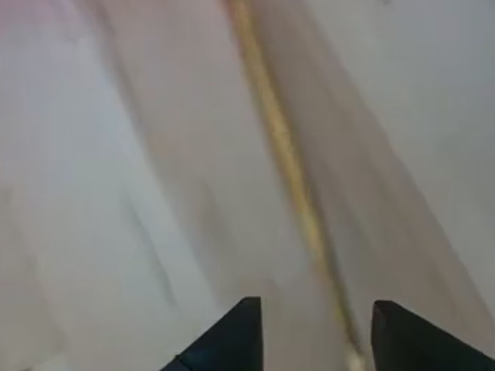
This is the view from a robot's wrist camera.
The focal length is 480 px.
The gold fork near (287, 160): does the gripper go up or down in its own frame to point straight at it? up
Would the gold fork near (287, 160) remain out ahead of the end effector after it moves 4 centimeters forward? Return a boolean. true
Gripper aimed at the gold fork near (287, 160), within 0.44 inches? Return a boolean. false
